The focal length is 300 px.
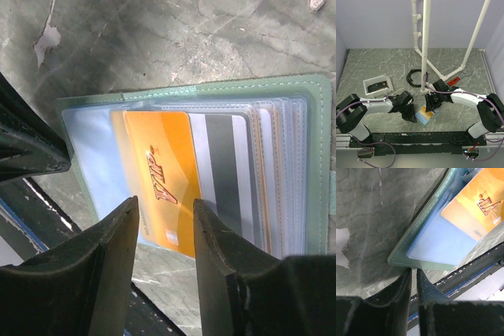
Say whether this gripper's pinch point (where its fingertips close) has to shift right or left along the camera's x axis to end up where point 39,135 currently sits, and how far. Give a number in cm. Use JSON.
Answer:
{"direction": "left", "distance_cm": 7.5}

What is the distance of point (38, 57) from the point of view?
196 millimetres

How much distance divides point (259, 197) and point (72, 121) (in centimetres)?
13.0

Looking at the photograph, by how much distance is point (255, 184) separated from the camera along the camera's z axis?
0.149m

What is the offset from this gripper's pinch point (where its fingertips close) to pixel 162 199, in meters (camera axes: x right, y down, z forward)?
(-0.001, 0.001, 0.037)

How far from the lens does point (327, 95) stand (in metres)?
0.118

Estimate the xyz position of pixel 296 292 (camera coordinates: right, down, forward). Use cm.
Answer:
(1.3, 1.3, 3.1)

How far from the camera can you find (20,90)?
8.71 inches

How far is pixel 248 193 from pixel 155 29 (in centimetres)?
9.2

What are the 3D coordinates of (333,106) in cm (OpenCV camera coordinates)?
(6.6, -2.4, 11.9)

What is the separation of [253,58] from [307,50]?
0.070 ft

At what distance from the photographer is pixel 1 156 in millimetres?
172

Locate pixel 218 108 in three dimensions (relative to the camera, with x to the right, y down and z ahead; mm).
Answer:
(24, -28, 143)

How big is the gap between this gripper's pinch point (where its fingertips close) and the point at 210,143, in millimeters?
38

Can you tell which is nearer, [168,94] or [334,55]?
[334,55]

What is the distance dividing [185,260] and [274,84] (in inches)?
5.06

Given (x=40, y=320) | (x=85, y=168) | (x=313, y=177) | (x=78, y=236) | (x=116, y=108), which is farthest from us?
(x=85, y=168)

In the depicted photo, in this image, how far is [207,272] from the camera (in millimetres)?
80

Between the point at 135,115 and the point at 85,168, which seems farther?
the point at 85,168

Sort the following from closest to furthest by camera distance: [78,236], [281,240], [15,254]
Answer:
[78,236] → [281,240] → [15,254]

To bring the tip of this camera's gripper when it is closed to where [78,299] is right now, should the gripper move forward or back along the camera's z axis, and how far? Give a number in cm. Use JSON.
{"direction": "back", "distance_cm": 8.9}

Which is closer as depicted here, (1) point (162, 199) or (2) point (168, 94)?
(2) point (168, 94)

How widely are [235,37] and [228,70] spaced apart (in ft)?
0.046

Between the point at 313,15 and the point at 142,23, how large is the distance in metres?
0.078

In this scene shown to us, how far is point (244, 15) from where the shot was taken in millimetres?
122

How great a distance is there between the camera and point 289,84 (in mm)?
124

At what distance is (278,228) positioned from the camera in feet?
0.502
